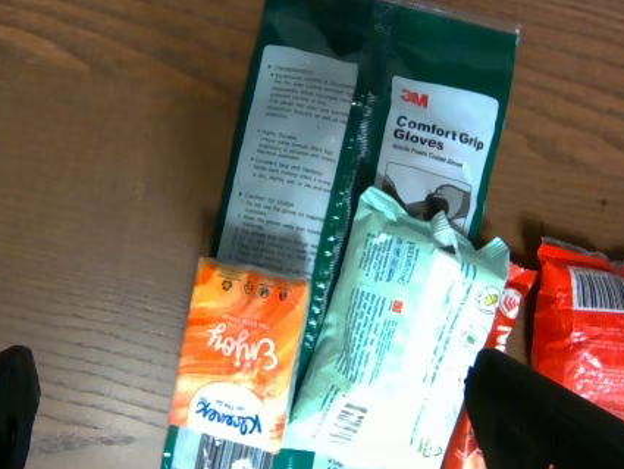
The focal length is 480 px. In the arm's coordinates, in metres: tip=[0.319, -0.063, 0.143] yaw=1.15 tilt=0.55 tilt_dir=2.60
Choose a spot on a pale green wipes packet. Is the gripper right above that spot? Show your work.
Pale green wipes packet: at (419, 285)
Spot straight below the gripper: (228, 308)
Error right in the image ≈ 0.086 m
Error up in the image ≈ 0.010 m
Image right, in the arm's axes = (cos(yaw), sin(yaw)) = (cos(1.15), sin(1.15)) = (0.408, 0.913)
Image up, in the arm's axes = (-sin(yaw), cos(yaw)) = (-0.913, 0.408)
Move = error right * image right + error up * image up = 0.086 * (0.408, 0.913) + 0.010 * (-0.913, 0.408) = (0.026, 0.083) m
New position = tip + move = (0.319, -0.063) + (0.026, 0.083) = (0.345, 0.020) m
Length of the move = sqrt(0.026^2 + 0.083^2) = 0.087 m
Lined up (within 0.02 m)? 0.087 >= 0.02, so no
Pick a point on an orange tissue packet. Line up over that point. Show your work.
Orange tissue packet: at (237, 369)
Spot straight below the gripper: (228, 308)
Error right in the image ≈ 0.005 m
Error up in the image ≈ -0.025 m
Image right, in the arm's axes = (cos(yaw), sin(yaw)) = (cos(1.15), sin(1.15)) = (0.408, 0.913)
Image up, in the arm's axes = (-sin(yaw), cos(yaw)) = (-0.913, 0.408)
Move = error right * image right + error up * image up = 0.005 * (0.408, 0.913) + (-0.025) * (-0.913, 0.408) = (0.025, -0.006) m
New position = tip + move = (0.319, -0.063) + (0.025, -0.006) = (0.344, -0.069) m
Length of the move = sqrt(0.025^2 + (-0.006)^2) = 0.026 m
Lined up before the move (within 0.02 m)? 0.026 >= 0.02, so no
